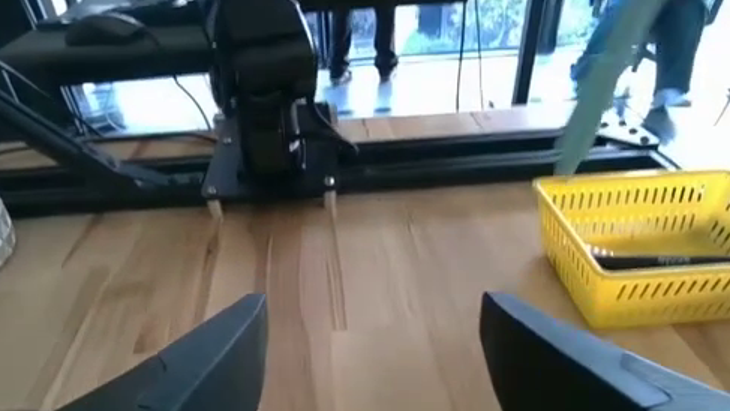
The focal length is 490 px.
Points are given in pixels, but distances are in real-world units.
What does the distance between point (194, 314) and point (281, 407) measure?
104 mm

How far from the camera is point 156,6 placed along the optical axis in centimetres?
79.0

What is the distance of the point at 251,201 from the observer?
44.4 cm

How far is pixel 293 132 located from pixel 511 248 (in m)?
0.215

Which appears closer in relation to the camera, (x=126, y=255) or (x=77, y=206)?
(x=126, y=255)

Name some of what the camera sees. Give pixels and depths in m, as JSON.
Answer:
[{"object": "yellow bin", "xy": [673, 243], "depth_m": 0.391}]

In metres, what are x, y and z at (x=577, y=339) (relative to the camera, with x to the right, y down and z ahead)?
(0.035, 0.022, 0.081)

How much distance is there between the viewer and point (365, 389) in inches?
11.14

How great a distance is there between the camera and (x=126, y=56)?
2.332ft

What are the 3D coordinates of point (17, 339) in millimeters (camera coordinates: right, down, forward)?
(-240, 92, 314)

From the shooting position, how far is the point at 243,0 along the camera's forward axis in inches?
14.51

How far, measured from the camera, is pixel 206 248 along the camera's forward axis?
39.9 centimetres

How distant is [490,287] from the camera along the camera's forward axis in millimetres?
357

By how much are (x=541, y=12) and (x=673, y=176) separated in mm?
2110

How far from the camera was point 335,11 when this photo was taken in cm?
79.4

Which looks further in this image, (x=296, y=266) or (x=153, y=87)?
(x=153, y=87)

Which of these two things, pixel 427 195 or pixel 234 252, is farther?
pixel 427 195

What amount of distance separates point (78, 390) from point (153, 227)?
0.571ft
